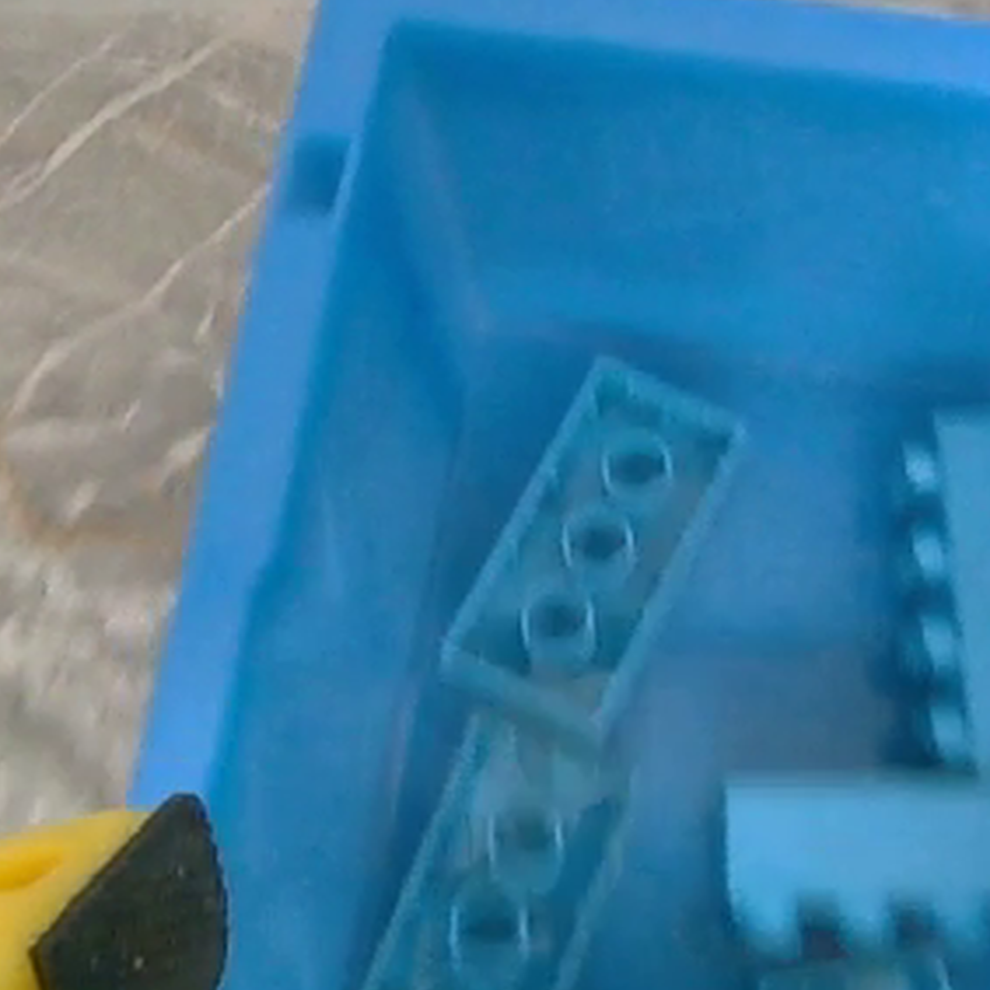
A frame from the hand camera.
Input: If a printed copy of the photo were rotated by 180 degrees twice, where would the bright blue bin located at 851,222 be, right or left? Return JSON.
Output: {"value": "right"}
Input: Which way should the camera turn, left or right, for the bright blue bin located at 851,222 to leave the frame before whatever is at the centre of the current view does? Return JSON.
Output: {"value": "left"}
